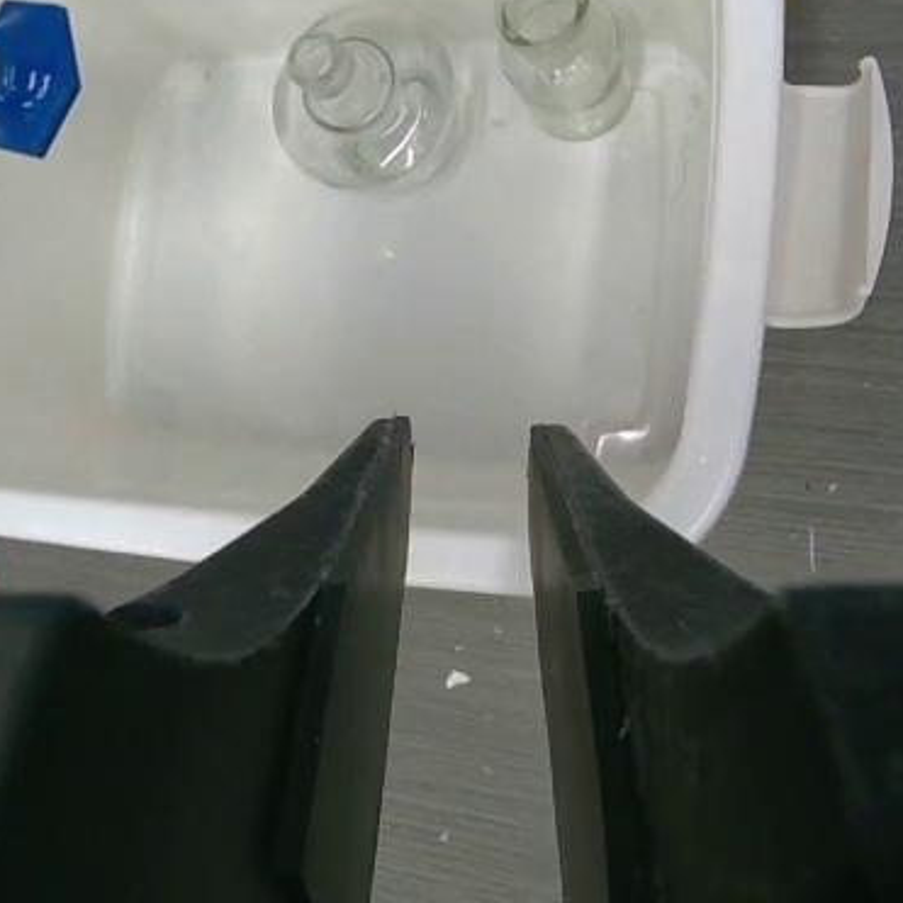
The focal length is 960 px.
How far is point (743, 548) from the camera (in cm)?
37.3
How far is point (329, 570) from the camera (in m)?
0.086
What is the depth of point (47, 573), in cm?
46.2
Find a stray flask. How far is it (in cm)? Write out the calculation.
Pixel: (561, 57)
Endpoints: (517, 88), (614, 23)
Apparent size = √((614 - 517)² + (88 - 23)²) = 117 px
Real size ≈ 4.3 cm
Depth = focal length · real size / apparent size = 960 · 4.3 / 117 = 35.3 cm
